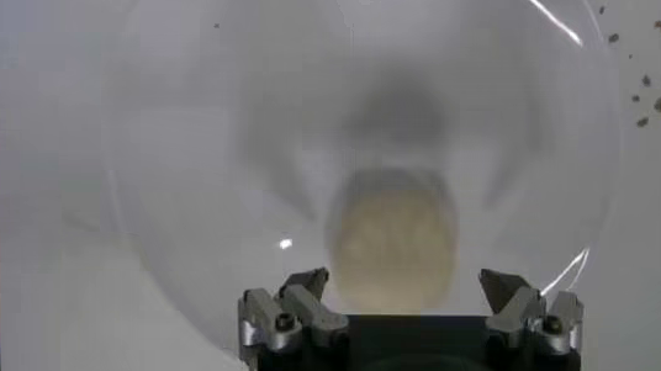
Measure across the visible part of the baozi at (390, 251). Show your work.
Real size ≈ 8.1 cm
Edges: (334, 251), (455, 251)
Apparent size = 455 - 334 = 121 px
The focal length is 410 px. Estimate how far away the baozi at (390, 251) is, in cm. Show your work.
Distance = focal length × real size / apparent size = 410 × 8.1 / 121 = 27.4 cm
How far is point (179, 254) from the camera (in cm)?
24.9
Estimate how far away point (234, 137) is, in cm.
25.1
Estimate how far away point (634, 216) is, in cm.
29.2
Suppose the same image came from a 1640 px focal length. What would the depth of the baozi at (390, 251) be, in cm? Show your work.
Distance = focal length × real size / apparent size = 1640 × 8.1 / 121 = 109.8 cm
